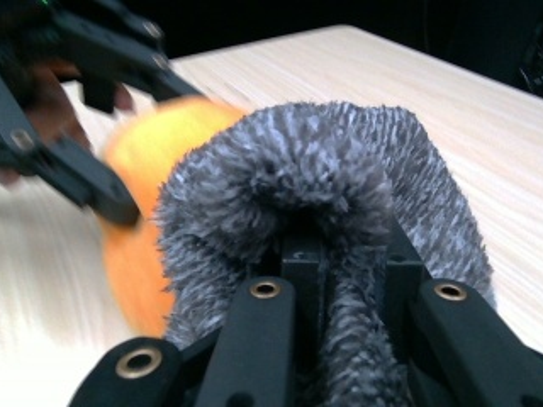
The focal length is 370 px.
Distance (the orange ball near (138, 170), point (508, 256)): 0.253 m
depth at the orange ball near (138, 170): 0.140 m
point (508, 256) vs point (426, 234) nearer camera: point (426, 234)
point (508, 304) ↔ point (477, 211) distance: 0.089 m
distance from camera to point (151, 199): 0.137 m
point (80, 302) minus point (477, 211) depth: -0.051 m
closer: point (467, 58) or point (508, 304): point (508, 304)
